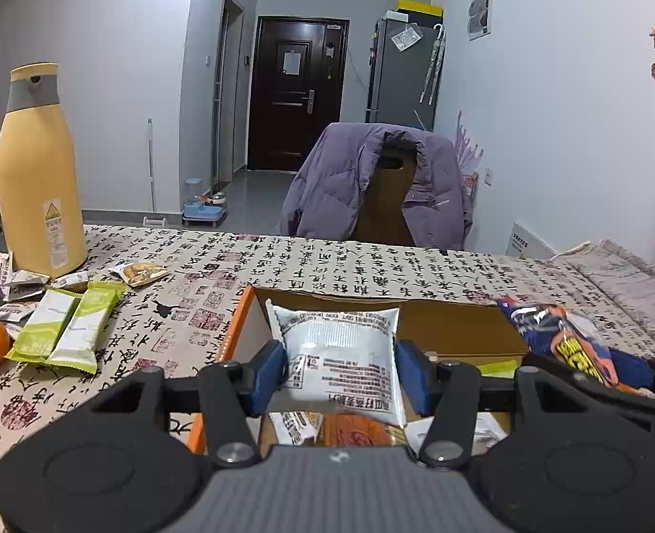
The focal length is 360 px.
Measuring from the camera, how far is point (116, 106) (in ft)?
7.22

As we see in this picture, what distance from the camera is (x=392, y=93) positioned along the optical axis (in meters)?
2.68

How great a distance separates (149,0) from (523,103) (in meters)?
2.60

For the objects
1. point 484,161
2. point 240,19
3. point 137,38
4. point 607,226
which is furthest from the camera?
point 240,19

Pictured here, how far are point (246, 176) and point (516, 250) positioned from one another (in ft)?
11.42

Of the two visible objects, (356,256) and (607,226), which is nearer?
(356,256)

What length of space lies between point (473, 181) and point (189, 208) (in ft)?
6.76

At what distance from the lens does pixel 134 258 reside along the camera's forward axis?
49.9 cm

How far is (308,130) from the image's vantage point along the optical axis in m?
4.41

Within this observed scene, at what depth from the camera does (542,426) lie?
2.33 inches

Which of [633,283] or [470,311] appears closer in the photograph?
[470,311]

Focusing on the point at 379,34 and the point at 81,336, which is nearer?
the point at 81,336

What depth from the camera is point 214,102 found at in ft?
10.13

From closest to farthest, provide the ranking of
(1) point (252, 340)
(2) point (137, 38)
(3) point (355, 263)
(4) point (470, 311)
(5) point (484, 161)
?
(1) point (252, 340) < (4) point (470, 311) < (3) point (355, 263) < (5) point (484, 161) < (2) point (137, 38)

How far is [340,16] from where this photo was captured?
370.1cm

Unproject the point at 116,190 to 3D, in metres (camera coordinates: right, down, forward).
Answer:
(-1.712, -0.606, 2.494)

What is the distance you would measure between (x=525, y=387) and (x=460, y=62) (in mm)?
2660

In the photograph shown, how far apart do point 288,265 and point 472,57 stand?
7.064 ft

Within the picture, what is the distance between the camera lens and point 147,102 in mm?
2222

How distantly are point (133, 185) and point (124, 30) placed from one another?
4.130ft

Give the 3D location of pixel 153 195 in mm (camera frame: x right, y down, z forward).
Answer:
(-1374, -550, 2543)

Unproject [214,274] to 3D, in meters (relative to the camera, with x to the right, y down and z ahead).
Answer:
(-0.157, 0.011, 0.480)

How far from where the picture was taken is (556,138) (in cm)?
112.4
